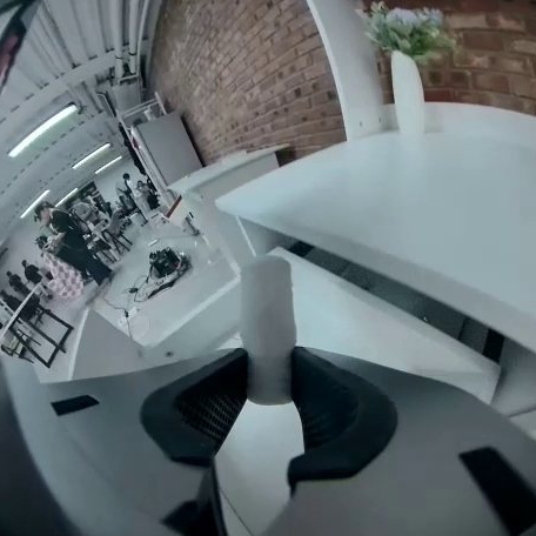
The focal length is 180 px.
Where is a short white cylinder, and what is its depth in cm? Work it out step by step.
Position in the image: (267, 314)
Opposite edges: (240, 330), (295, 330)
Apparent size = 295 - 240 = 55 px
Actual size ≈ 3.4 cm
Depth = focal length · actual size / apparent size = 180 · 3.4 / 55 = 11.1 cm
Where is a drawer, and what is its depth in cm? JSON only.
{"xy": [380, 333], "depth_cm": 18.3}
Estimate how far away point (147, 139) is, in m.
1.443
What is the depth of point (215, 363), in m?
0.079
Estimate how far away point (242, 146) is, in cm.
120.0
